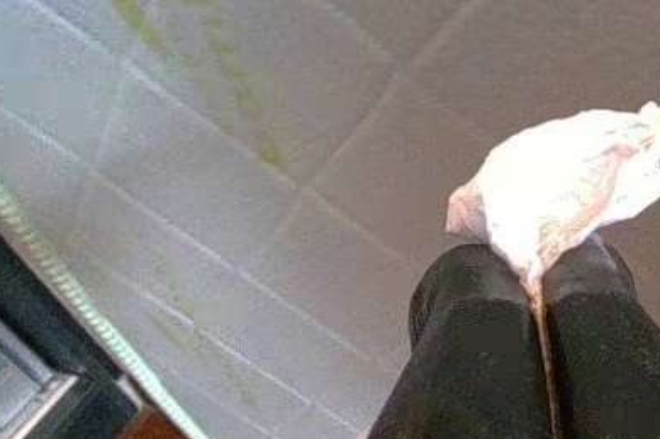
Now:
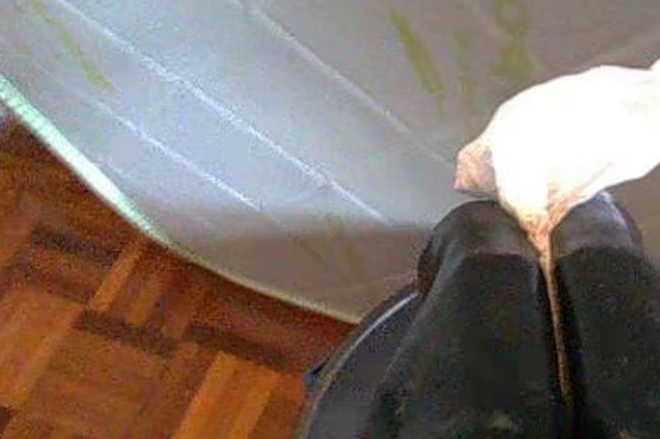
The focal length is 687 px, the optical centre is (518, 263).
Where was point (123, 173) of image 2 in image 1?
out of view
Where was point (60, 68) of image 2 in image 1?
[223, 398]
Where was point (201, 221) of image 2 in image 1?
out of view
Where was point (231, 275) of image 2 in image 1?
out of view
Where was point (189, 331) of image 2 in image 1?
out of view
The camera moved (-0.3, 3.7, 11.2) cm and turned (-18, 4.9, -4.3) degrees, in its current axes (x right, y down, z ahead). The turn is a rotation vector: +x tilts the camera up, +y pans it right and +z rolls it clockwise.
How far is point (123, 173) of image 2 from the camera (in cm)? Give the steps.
Match in image 1: out of view, so can't triangulate
Estimated depth: about 55.2 cm
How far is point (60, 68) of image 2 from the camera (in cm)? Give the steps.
Match in image 1: (223, 398)
Lens distortion: small
Without the rotation = (223, 398) rotated by (18, -4.9, 4.3) degrees = (151, 156)
Disparity in x = 151 - 60 = 91 px
Pixels from centre = 151 - 518 = -367 px
Depth = (focal length * move right - pixels from centre * move ahead) / disparity = (687 * (-0.3) - (-367) * 11.2) / 91 = (-206.1 - (-4110.4)) / 91 = 3904.3 / 91 = 42.9 cm
